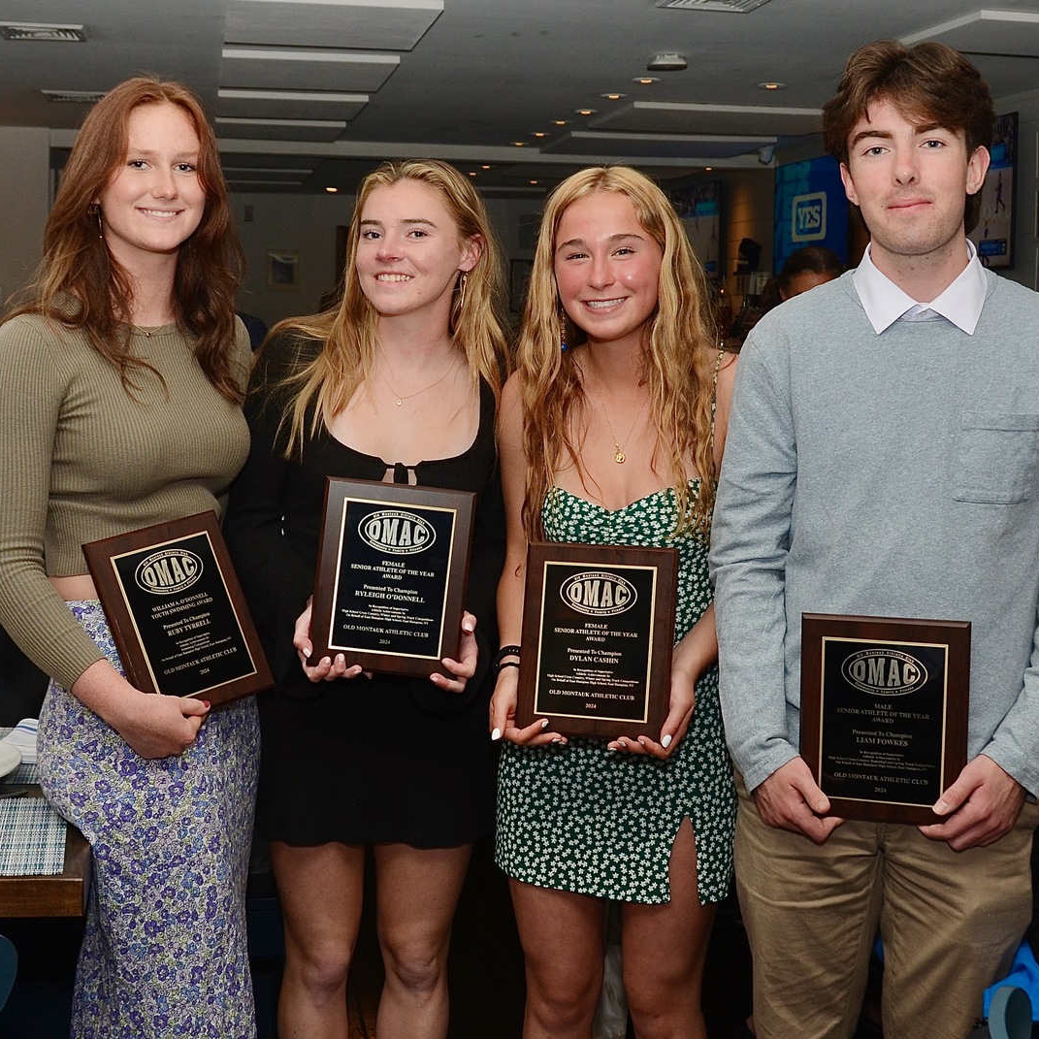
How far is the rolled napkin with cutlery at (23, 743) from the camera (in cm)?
243.8
